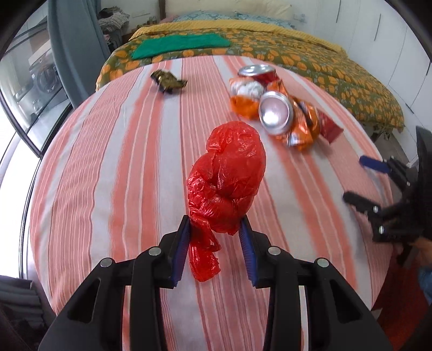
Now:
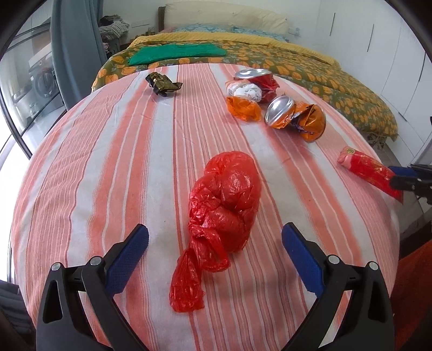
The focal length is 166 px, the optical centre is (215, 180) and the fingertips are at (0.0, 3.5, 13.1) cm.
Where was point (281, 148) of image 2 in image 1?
[281, 148]
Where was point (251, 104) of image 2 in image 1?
[254, 104]
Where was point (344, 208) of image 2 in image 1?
[338, 206]
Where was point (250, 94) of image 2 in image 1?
[253, 93]
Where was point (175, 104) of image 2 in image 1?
[181, 103]
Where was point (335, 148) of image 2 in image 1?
[335, 145]
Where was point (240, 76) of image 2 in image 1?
[243, 72]
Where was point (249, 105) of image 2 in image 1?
[252, 105]
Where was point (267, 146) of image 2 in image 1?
[268, 146]
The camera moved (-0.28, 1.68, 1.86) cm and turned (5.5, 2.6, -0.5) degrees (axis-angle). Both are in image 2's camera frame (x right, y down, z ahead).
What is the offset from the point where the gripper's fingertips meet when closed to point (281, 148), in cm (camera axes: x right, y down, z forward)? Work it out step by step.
Same point in image 1: (281, 148)
Lens distortion: small
Corrected for the turn = (281, 148) rotated by (-5.5, -2.6, 0.5) degrees = (272, 165)
Parallax in y = 165 - 148 = 17 px
Pixels from centre = 165 - 180 = -15 px
Depth = (focal length · move down - pixels from centre · move ahead) / parallax = (166 · 1.68 - (-15) · 1.86) / 17 = (278.88 - (-27.9)) / 17 = 306.78 / 17 = 18.0 cm
Right of the camera ≈ 7.7 cm
Down from the camera ≈ -3.8 cm
From the fingertips = (right, down, depth) - fingertips = (7.7, -3.8, 18.0) - (0.0, 3.5, 13.1) = (7.7, -7.3, 4.9) cm
Between the fingers? no
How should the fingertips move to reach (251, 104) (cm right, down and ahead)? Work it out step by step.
Same point in image 1: (254, 104)
Lens distortion: small
Corrected for the turn = (254, 104) rotated by (-5.5, -2.6, 0.5) degrees = (245, 123)
Parallax in y = 123 - 104 = 19 px
Pixels from centre = 123 - 180 = -57 px
Depth = (focal length · move down - pixels from centre · move ahead) / parallax = (166 · 1.68 - (-57) · 1.86) / 19 = (278.88 - (-106.02)) / 19 = 384.9 / 19 = 20.3 cm
Right of the camera ≈ 4.8 cm
Down from the camera ≈ -10.3 cm
From the fingertips = (right, down, depth) - fingertips = (4.8, -10.3, 20.3) - (0.0, 3.5, 13.1) = (4.8, -13.8, 7.2) cm
Between the fingers? no
